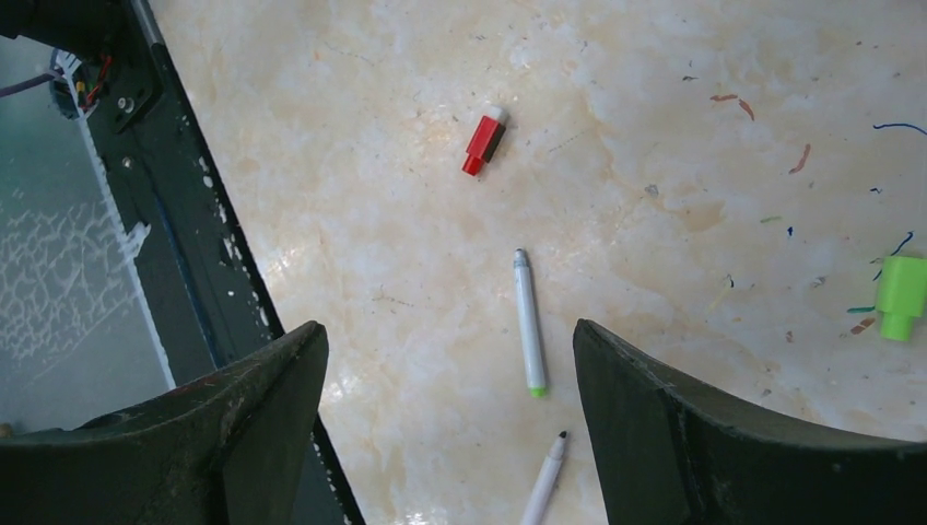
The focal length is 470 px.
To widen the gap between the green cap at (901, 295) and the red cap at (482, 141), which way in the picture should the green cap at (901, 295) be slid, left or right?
right
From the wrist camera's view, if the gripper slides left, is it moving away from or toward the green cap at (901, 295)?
away from
